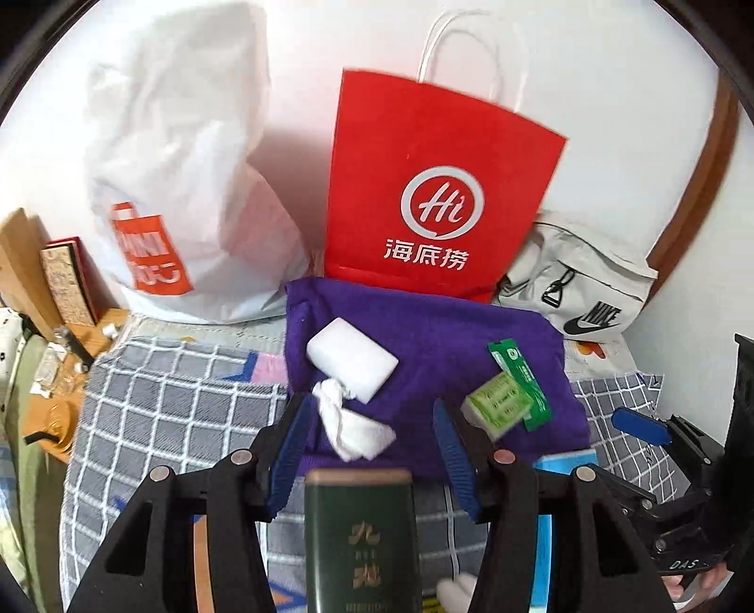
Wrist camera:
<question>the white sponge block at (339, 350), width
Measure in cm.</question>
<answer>5.3cm.</answer>
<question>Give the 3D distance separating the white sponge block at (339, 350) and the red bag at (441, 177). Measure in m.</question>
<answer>0.193m.</answer>
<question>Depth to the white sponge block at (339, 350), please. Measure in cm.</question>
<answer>27.9cm.</answer>
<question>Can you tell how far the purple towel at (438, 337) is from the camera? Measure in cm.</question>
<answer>35.4cm.</answer>
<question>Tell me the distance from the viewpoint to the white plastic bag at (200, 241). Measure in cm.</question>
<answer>19.0cm.</answer>
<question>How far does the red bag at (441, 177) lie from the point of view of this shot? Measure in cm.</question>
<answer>24.1cm.</answer>
